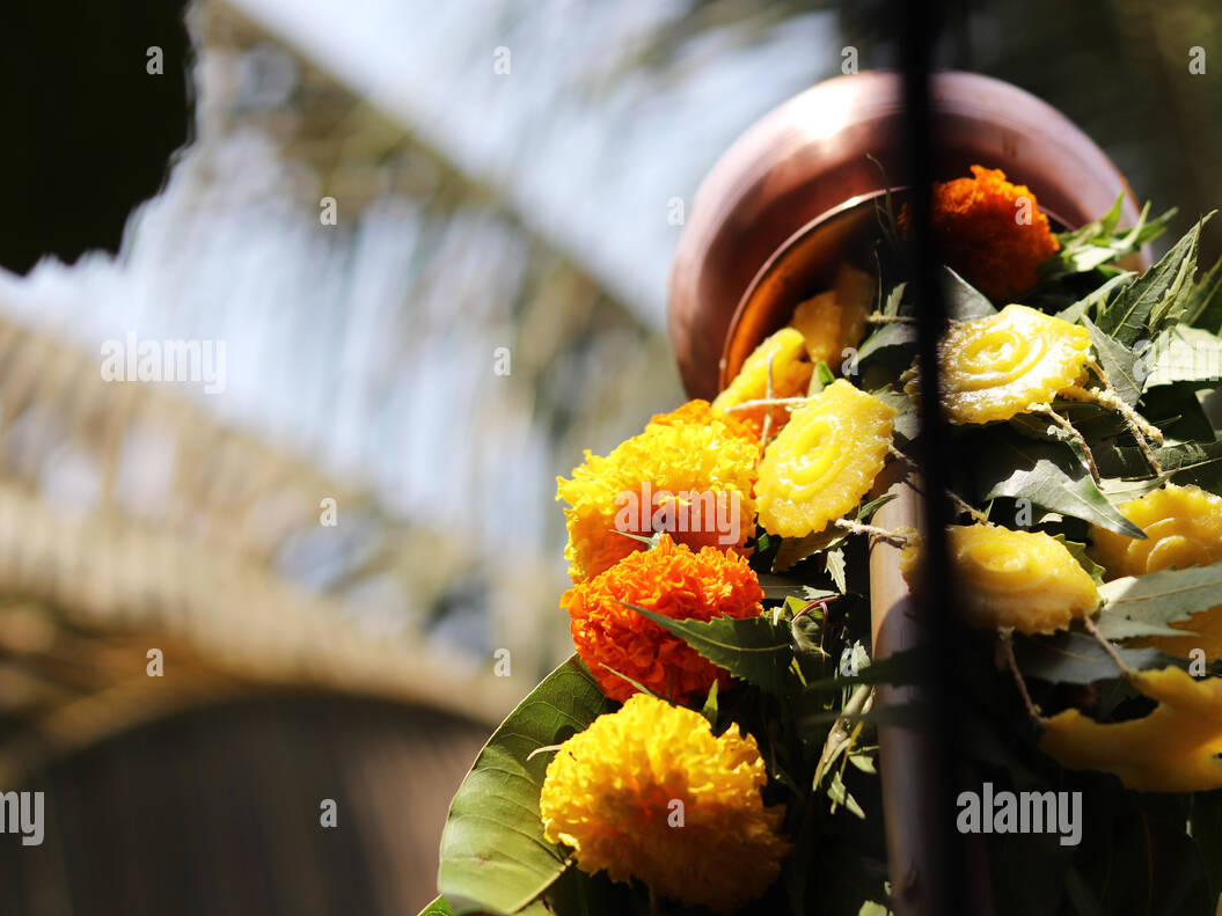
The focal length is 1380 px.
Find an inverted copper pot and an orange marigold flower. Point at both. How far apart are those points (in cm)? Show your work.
Inverted copper pot: at (839, 193), depth ≈ 40.6 cm
Orange marigold flower: at (661, 595), depth ≈ 33.7 cm
Difference in the image plane ≈ 12.8 cm
Depth difference = 40.6 − 33.7 = 6.9 cm
Straight-line distance = √(difference in the image plane² + depth difference²) = √(12.8² + 6.9²) = 14.5 cm
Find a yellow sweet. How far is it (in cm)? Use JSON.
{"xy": [1178, 732], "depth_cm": 29.3}
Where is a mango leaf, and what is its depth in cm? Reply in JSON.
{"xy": [512, 813], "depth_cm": 33.7}
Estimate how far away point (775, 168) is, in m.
0.42
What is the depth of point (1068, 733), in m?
0.30
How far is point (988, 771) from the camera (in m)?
0.31
